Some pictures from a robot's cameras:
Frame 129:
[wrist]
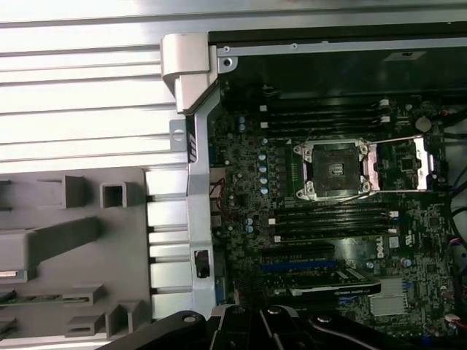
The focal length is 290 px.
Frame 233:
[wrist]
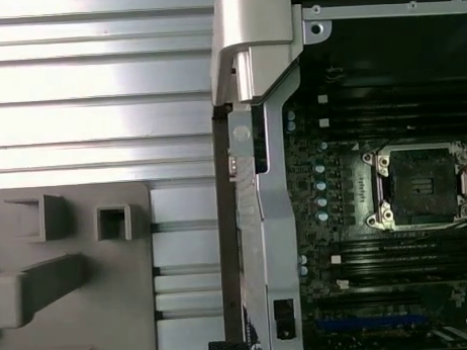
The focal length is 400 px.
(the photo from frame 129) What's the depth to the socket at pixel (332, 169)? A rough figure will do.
357 mm
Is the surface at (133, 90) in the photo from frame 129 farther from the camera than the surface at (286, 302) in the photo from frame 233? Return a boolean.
true
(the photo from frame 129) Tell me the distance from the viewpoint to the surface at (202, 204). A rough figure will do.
206 mm
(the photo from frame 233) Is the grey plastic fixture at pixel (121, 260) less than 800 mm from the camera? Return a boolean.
true
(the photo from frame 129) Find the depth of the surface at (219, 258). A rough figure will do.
307 mm
